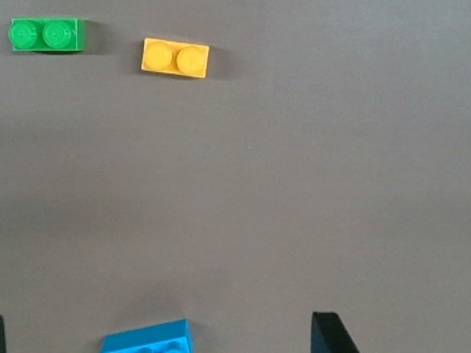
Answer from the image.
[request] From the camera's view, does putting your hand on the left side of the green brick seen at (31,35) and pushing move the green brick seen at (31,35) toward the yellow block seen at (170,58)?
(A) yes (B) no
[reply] A
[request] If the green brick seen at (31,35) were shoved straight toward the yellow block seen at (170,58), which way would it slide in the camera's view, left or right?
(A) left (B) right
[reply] B
